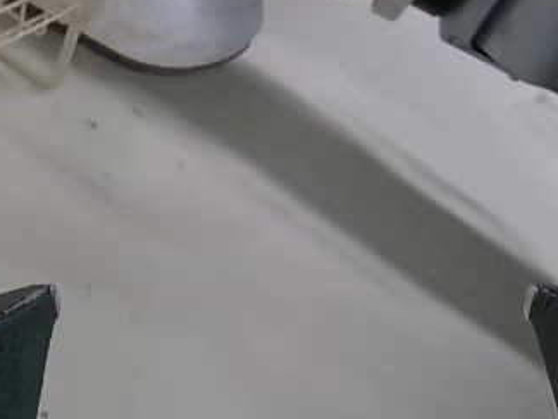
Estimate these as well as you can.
* **point [360, 268] depth:** 26.6 centimeters
* **camera range to point [136, 259]:** 21.5 centimeters
* **camera-to-point [355, 185] distance:** 30.3 centimeters
